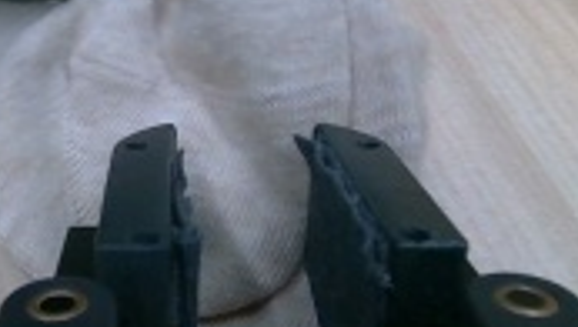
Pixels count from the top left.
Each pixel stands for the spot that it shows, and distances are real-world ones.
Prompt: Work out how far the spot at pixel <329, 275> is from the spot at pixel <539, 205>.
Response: 6.2 centimeters.

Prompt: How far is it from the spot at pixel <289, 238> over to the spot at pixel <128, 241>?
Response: 3.5 centimeters.

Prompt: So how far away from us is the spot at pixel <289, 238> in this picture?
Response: 9.7 centimeters.

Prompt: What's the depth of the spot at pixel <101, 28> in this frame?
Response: 10.4 centimeters.

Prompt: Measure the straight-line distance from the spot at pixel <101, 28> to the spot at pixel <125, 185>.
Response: 3.8 centimeters.

